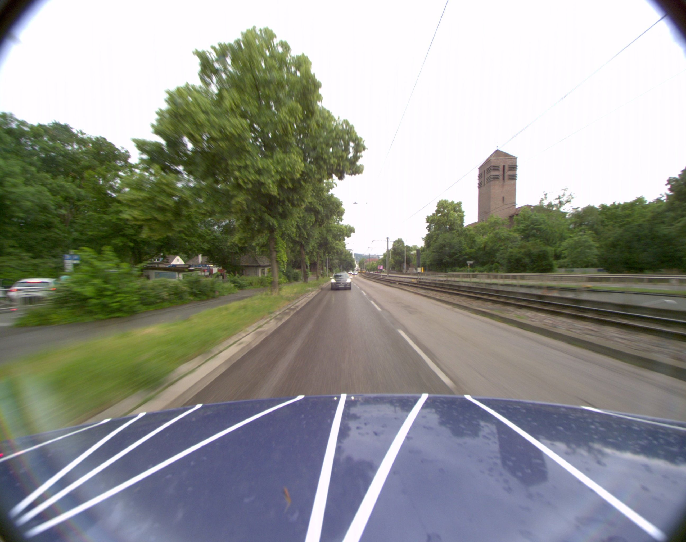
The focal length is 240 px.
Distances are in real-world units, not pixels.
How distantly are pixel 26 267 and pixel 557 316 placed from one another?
98.2ft

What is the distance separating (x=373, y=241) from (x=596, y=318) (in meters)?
42.0

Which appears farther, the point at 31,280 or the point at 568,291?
the point at 31,280

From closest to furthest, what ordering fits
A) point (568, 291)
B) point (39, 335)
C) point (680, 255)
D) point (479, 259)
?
1. point (39, 335)
2. point (568, 291)
3. point (680, 255)
4. point (479, 259)

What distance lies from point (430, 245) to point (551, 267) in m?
28.1

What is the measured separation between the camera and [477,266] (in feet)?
157

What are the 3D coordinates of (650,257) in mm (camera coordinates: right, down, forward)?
(28206, -1494, 22160)

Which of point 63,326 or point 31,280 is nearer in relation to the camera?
point 63,326

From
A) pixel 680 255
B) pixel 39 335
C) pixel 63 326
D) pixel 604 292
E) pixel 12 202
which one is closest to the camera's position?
pixel 39 335

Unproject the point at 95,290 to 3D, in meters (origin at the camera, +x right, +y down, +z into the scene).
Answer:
(-7.60, 0.51, 7.35)

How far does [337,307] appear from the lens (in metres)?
11.2

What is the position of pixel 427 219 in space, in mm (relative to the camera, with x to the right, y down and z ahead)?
(20356, -13241, 59258)

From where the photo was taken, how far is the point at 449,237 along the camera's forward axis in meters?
50.9

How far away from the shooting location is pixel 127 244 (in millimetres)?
20822

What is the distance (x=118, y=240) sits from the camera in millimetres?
24684

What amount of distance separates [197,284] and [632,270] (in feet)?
123

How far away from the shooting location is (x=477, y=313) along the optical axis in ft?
27.3

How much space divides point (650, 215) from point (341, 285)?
52.1 m

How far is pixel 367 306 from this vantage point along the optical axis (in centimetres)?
1106

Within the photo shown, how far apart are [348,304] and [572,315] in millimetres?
8397

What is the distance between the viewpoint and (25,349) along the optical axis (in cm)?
506

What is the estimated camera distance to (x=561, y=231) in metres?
40.5

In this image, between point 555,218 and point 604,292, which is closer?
point 604,292
